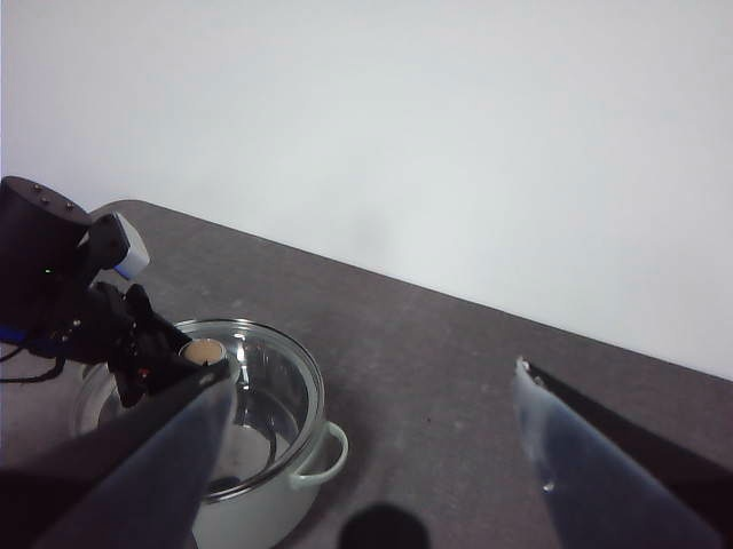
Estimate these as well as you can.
the pot at x=269, y=503 lateral position vs fingertips: 9.5 cm left
remaining stroke from the fingertips to the pot at x=269, y=503: 24.8 cm
